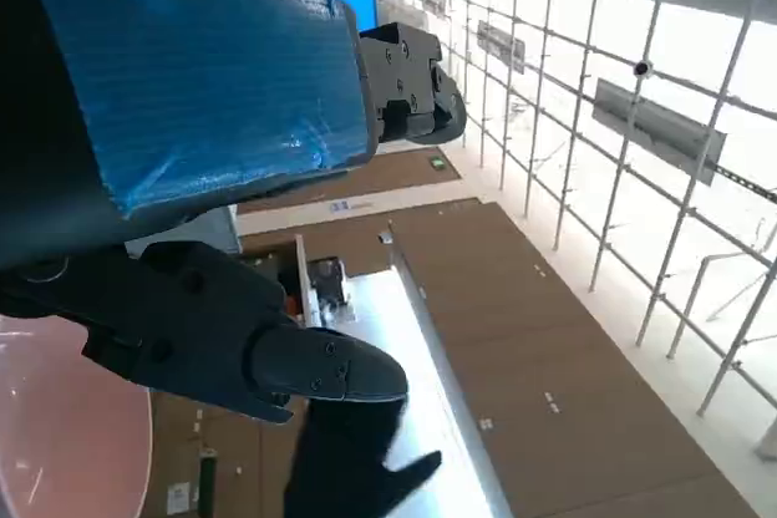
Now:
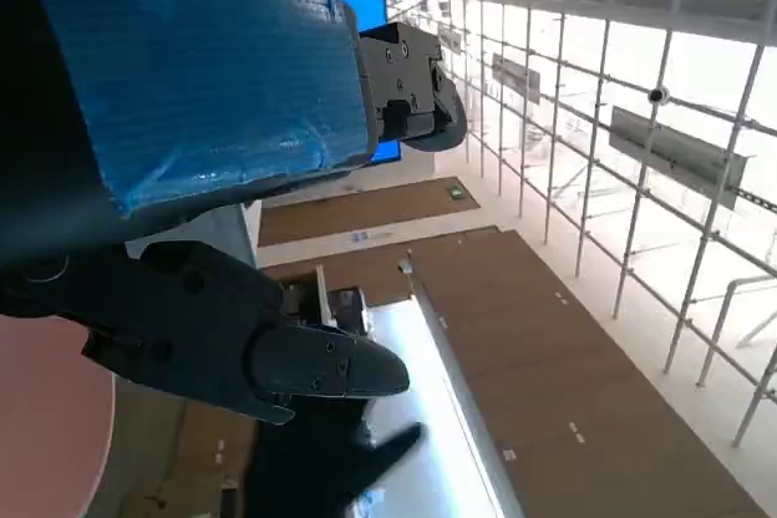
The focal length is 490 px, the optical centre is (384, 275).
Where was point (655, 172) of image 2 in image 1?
[636, 146]
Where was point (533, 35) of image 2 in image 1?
[520, 2]
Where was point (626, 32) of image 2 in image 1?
[614, 2]
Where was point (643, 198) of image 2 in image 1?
[623, 173]
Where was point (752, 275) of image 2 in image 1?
[725, 251]
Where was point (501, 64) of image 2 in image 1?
[486, 31]
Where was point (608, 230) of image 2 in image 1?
[587, 204]
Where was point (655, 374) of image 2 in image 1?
[628, 346]
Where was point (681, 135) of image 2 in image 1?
[664, 109]
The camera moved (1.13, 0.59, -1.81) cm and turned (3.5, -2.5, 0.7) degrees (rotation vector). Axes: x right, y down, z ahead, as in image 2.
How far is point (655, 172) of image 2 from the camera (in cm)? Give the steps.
Same point in image 1: (636, 146)
Lens distortion: small
Corrected for the turn = (636, 146) rotated by (-3.5, 2.5, -0.7) degrees = (658, 172)
Shift in x = 658 - 655 = 3 px, too small to triangulate
Estimated depth ~ 306.3 cm
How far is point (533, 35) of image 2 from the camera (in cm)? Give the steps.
Same point in image 1: (520, 2)
Lens distortion: small
Corrected for the turn = (520, 2) rotated by (-3.5, 2.5, -0.7) degrees = (536, 35)
Shift in x = 536 - 533 = 3 px, too small to triangulate
Estimated depth ~ 405.6 cm
